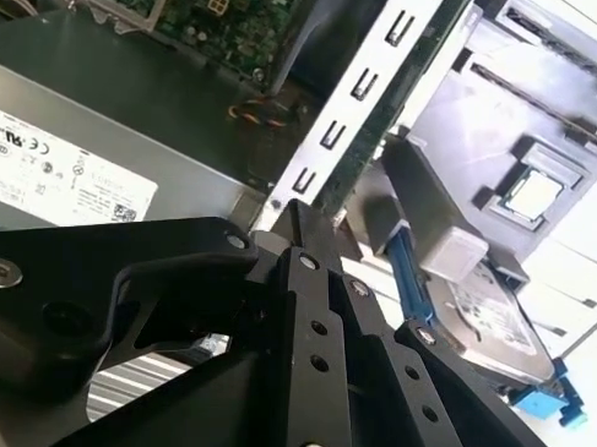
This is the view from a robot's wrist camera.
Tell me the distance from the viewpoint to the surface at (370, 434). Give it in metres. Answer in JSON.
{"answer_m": 0.081}
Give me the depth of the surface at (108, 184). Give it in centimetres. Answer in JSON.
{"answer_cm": 21.4}
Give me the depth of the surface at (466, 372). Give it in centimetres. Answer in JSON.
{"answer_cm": 10.5}
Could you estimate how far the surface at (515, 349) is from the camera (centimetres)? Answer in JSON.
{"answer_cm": 30.4}
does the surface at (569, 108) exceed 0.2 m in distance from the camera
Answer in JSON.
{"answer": true}
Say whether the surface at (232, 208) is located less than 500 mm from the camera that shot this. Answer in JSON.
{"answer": true}
